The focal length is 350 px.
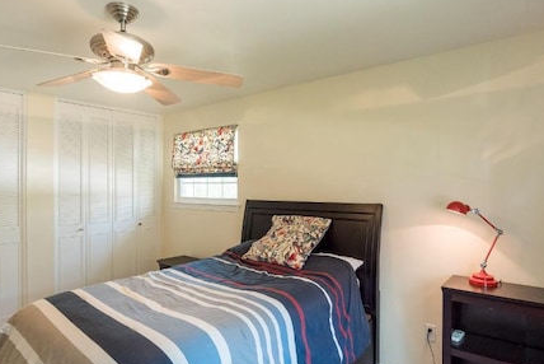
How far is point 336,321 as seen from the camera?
215cm

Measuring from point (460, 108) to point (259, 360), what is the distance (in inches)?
79.8

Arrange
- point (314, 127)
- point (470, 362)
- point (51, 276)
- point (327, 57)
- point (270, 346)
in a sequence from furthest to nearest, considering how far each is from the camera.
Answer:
point (51, 276) → point (314, 127) → point (327, 57) → point (470, 362) → point (270, 346)

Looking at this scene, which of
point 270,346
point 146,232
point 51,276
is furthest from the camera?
point 146,232

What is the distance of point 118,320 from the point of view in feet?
5.63

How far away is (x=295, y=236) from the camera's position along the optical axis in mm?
2717

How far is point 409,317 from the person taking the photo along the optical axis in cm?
254

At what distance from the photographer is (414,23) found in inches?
80.8

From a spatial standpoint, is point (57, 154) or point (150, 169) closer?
point (57, 154)

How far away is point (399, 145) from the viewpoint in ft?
8.66

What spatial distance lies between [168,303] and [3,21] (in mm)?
1832

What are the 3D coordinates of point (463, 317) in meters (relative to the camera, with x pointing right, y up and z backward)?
(1.26, -0.89, -2.23)

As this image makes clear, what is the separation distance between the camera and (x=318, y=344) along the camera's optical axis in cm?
197

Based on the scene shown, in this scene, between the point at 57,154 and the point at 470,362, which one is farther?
the point at 57,154

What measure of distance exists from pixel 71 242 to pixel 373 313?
3200mm

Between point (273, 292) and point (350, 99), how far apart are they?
5.60 feet

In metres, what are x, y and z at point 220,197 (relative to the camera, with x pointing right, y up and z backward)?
(-0.58, -0.19, -4.05)

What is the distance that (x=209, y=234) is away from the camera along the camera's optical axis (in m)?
4.07

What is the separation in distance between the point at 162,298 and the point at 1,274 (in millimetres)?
2418

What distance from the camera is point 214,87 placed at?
11.1 feet

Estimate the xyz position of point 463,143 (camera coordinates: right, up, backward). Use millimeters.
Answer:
(1302, 260, -2353)

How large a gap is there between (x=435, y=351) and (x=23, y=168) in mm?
4005
